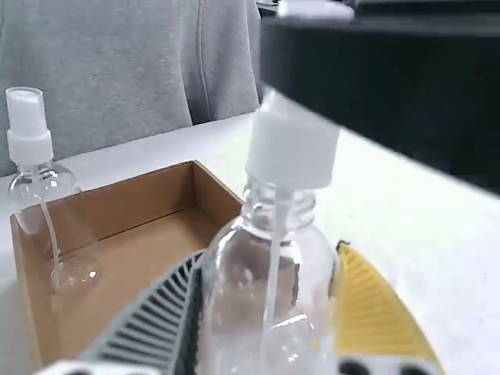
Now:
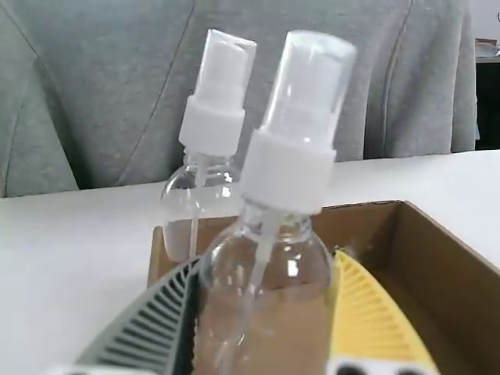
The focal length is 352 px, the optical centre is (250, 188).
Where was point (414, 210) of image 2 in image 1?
[198, 166]
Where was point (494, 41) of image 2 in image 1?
out of view
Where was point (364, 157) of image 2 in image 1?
[193, 123]
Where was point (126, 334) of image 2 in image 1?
on the gripper
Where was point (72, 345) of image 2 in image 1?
out of view
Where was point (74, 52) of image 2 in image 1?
out of view
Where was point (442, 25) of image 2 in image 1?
[230, 12]
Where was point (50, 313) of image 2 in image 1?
out of view
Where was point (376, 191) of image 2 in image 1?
[200, 151]
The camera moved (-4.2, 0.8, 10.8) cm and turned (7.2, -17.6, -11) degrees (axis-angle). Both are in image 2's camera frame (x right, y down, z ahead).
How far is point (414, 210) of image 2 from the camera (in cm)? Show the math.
Same point in image 1: (198, 166)
Lens distortion: small
With the camera's turn undone = (198, 166) rotated by (-7.2, 17.6, 11) degrees = (307, 211)
Shift in x = 307 − 414 = -107 px
Pixels from centre = 307 − 250 = 57 px
Depth = (focal length × move right − pixels from centre × move ahead) / shift = (352 × (-4.2) − 57 × 10.8) / (-107) = (-1478.4 − 615.6) / (-107) = -2094 / (-107) = 19.6 cm
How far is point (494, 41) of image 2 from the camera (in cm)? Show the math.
Same point in image 1: out of view, so can't triangulate
Depth by eye ≈ 190.1 cm
